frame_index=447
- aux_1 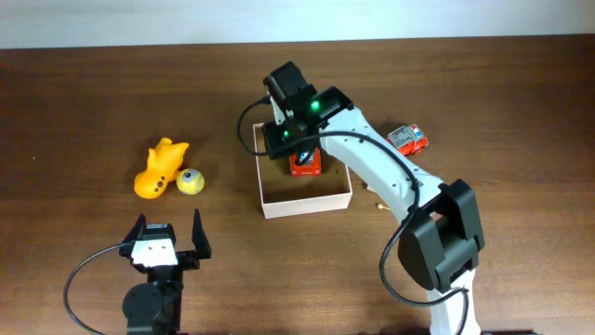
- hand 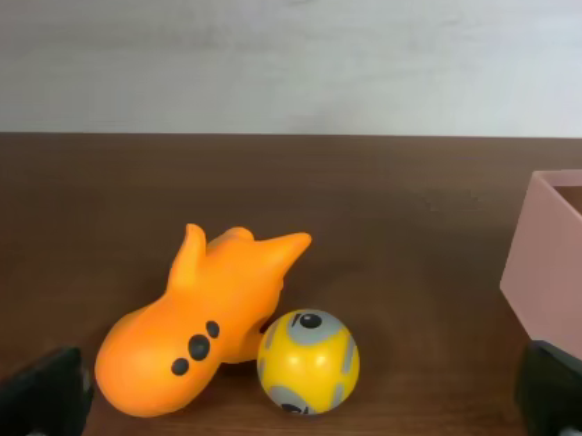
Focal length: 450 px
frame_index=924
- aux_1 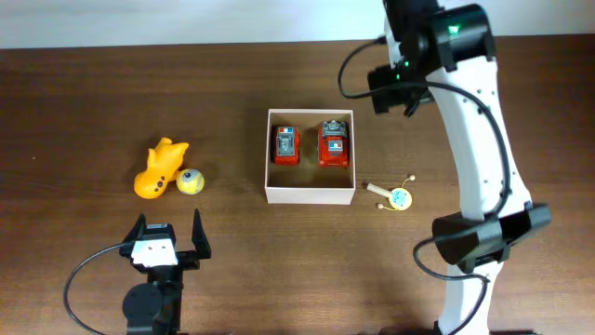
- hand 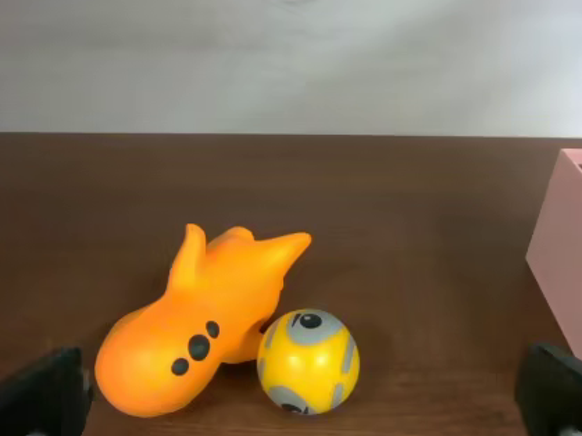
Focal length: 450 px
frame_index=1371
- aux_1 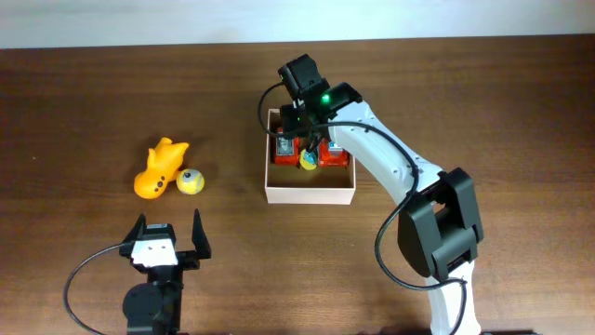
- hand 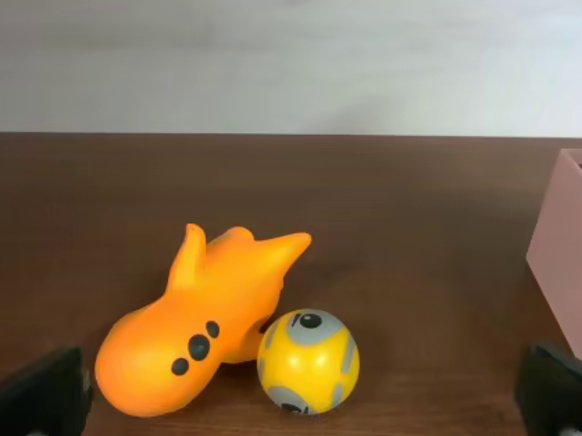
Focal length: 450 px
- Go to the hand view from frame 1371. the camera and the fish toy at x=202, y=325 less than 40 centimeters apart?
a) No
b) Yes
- b
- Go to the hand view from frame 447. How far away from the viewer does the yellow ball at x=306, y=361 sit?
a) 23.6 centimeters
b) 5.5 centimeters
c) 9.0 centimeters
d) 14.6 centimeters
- a
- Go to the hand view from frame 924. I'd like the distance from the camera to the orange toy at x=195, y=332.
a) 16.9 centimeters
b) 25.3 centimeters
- b
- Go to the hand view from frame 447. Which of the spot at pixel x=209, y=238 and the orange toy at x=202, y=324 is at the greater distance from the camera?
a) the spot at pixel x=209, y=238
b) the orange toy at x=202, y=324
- a
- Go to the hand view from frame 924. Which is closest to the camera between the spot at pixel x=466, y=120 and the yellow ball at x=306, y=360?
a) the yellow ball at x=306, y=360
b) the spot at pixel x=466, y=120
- a
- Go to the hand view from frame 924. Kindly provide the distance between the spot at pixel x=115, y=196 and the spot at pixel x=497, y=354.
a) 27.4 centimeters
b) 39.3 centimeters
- b
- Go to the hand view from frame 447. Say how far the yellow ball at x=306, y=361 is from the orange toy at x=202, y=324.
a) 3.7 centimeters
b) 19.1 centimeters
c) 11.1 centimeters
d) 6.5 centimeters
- d
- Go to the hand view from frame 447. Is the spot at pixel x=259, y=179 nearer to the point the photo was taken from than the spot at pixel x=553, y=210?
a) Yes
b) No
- b
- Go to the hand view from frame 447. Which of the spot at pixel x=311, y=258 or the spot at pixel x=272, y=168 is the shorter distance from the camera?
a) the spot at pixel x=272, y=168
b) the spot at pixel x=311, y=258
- b
